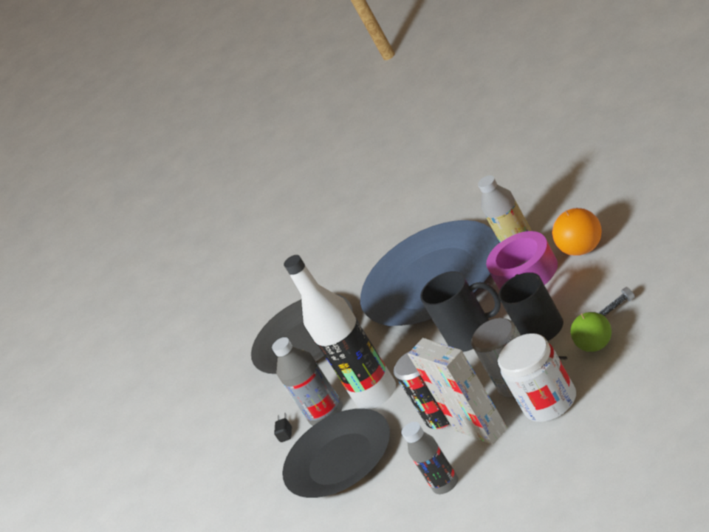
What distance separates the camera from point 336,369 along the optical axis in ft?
9.769

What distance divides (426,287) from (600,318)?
0.321 metres

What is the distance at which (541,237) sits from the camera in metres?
3.071

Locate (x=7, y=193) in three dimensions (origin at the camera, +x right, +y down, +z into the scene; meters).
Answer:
(-0.812, -0.169, 4.282)

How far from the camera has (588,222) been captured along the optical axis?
9.913ft

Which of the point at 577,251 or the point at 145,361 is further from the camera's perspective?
the point at 145,361

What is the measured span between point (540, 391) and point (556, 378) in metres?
0.031

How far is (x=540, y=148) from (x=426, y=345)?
2.375 ft

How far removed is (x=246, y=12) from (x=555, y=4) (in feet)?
3.138

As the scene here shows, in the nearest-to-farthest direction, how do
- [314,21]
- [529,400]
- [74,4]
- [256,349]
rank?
1. [529,400]
2. [256,349]
3. [314,21]
4. [74,4]

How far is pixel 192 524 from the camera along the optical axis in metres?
3.000

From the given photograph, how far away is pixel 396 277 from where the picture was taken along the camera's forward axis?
128.39 inches

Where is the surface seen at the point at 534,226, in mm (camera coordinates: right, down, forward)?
(314, -69, 3192)

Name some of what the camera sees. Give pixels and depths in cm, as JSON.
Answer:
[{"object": "bottle", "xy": [306, 382], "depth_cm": 298.8}]

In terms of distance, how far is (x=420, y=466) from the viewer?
8.996ft

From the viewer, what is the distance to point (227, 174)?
151.78 inches

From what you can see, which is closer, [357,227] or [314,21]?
[357,227]

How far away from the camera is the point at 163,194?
391.9 centimetres
